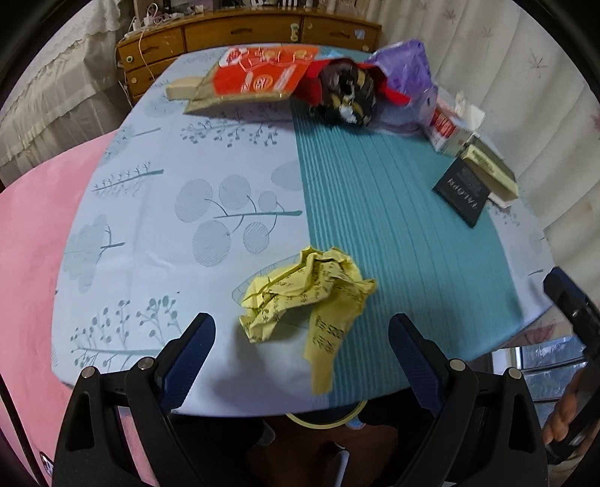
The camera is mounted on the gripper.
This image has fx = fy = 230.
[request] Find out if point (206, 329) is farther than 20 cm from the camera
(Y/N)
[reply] N
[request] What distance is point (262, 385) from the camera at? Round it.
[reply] Along the camera's viewing axis, point (262, 385) is 12 cm out.
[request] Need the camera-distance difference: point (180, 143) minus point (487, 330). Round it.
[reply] The depth gap between point (487, 330) and the farther point (180, 143) is 5 cm.
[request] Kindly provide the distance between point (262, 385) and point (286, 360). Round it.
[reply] The Euclidean distance from point (262, 385) to point (286, 360) measures 2 cm.
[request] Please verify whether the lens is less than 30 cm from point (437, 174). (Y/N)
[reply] Y
